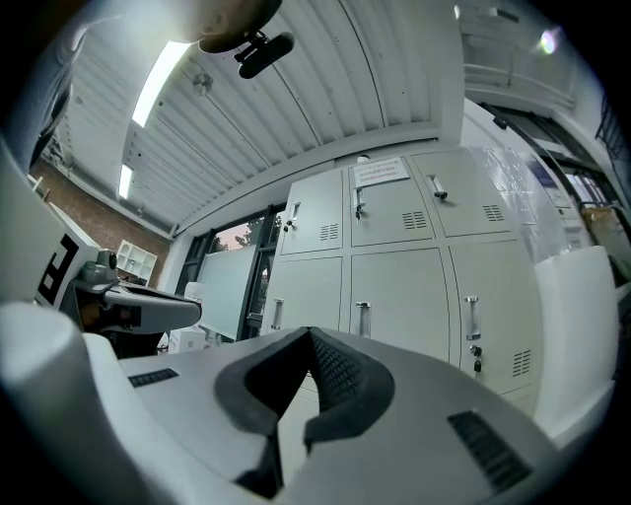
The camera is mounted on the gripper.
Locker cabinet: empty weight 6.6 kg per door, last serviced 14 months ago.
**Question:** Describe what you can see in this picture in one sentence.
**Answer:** A wide-angle view past a gripper with dark finger pads shows a bank of pale lockers with handles and vents, beneath a white ribbed ceiling with strip lights, with windows and a brick wall in the background.

**Question:** Depth to the spot at pixel (204,265), please. No need to be exact. Say it as you would aloud.
**Answer:** Two hundred forty-seven centimetres.

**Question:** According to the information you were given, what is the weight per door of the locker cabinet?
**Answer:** 6.6 kg per door

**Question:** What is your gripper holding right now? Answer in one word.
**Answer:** Nothing

